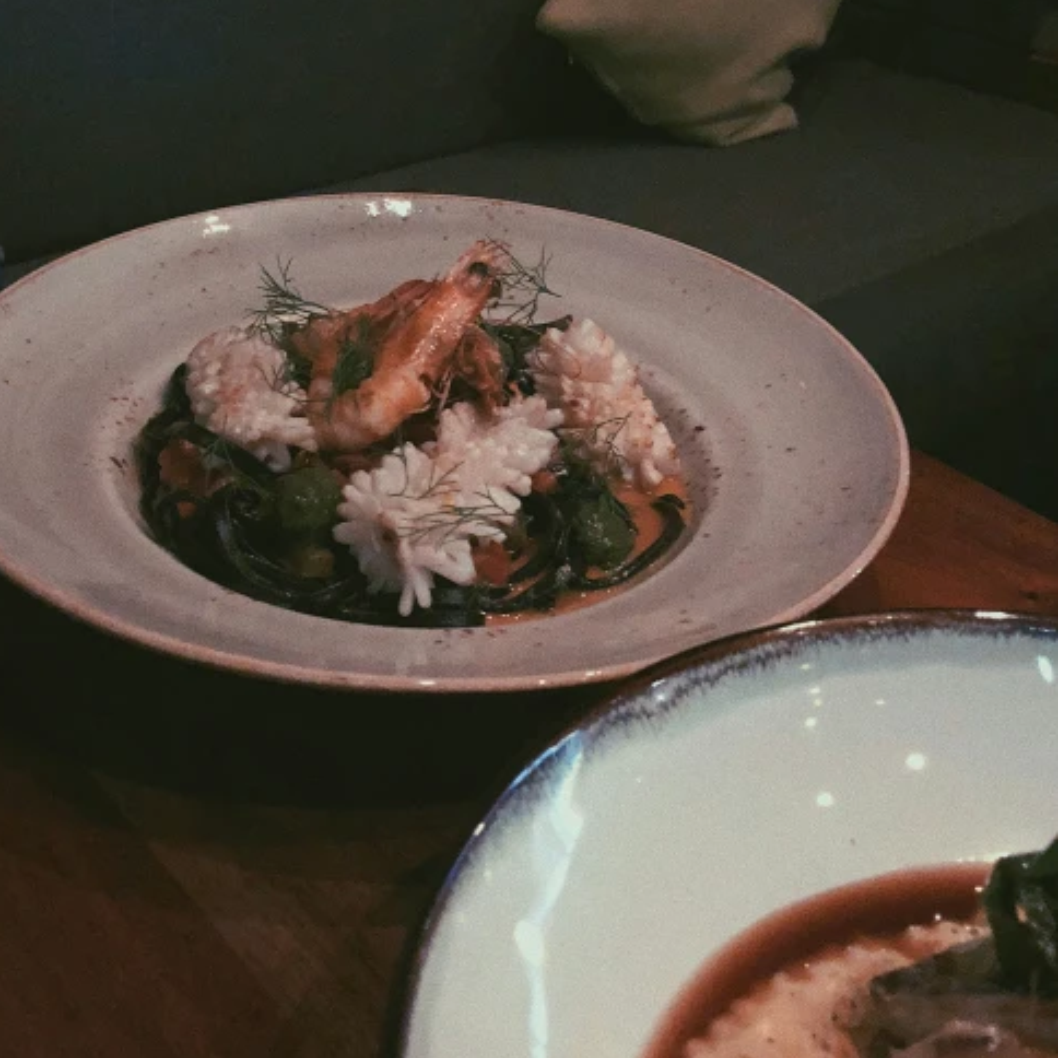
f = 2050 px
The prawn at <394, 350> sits 59 cm from the camera.
